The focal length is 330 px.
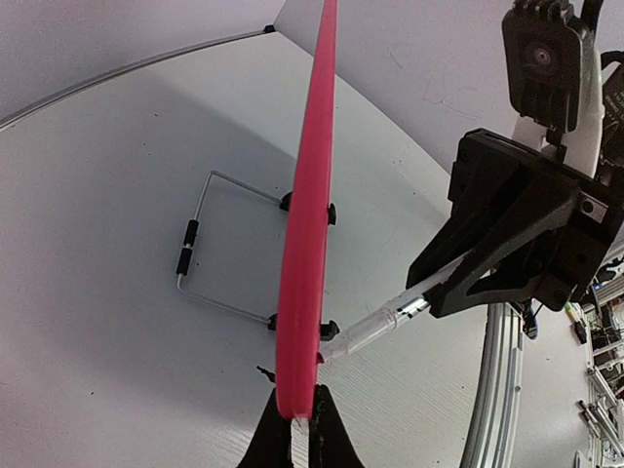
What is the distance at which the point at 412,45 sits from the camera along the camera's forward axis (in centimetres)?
63.6

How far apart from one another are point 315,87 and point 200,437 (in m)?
0.276

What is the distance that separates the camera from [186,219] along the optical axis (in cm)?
33.9

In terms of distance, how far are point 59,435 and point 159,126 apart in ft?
1.185

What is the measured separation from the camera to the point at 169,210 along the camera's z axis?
33.4 cm

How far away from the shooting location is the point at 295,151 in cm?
48.9

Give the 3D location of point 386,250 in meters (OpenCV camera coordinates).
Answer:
(0.120, 0.032, 0.472)

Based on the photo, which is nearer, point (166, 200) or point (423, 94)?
point (166, 200)

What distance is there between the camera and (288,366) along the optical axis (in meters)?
0.048

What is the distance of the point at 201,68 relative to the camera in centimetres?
49.3

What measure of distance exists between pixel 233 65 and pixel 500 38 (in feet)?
1.812

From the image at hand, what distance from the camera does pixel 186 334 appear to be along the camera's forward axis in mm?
277

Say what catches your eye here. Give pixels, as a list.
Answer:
- wire stand (190, 233)

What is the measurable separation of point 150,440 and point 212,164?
0.311 metres

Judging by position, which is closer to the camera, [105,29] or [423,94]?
[105,29]

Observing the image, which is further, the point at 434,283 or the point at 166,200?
the point at 166,200

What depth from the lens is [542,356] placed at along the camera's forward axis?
552 mm

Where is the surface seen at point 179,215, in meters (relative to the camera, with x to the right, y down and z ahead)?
(-0.132, -0.013, 0.336)
